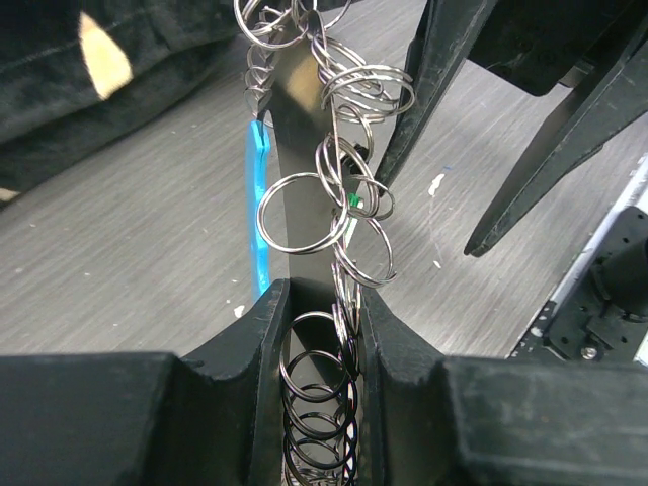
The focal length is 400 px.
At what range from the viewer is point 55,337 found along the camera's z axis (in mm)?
307

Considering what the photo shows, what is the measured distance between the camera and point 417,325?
344 mm

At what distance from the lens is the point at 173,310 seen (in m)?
0.33

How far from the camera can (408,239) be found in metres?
0.38

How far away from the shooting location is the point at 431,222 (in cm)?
39.2

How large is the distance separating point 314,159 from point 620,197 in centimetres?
45.2

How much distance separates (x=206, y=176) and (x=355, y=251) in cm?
16.3

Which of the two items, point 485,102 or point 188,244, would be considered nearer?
point 188,244

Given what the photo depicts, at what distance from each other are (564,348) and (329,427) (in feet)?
1.01

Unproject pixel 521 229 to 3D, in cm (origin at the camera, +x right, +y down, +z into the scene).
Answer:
(20.1, -1.6, 40.1)

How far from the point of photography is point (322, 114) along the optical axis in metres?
0.12

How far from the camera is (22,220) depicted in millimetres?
345

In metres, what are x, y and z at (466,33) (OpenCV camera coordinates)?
(0.042, -0.063, 0.117)

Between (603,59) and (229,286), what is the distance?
0.952 feet

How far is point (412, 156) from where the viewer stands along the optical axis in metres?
0.43

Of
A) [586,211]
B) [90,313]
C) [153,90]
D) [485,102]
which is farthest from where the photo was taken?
[485,102]

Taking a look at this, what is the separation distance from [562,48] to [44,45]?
0.31 m

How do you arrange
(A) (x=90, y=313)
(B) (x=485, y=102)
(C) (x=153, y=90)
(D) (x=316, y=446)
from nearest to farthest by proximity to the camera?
(D) (x=316, y=446), (A) (x=90, y=313), (C) (x=153, y=90), (B) (x=485, y=102)

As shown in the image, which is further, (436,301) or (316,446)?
(436,301)

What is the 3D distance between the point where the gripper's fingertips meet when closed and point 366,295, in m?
0.03

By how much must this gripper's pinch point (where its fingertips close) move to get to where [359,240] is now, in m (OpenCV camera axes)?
(0.036, -0.021, 0.225)

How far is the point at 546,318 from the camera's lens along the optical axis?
360 millimetres

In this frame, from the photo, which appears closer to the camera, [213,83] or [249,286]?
[249,286]

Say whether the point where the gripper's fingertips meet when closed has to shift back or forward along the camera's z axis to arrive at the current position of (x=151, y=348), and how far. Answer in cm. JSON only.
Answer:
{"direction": "forward", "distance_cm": 16.2}

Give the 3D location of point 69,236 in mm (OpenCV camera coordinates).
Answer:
(-223, -7, 344)

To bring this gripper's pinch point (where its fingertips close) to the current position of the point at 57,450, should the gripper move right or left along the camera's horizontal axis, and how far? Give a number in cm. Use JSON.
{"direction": "left", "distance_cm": 1.8}

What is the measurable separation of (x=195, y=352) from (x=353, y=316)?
51 mm
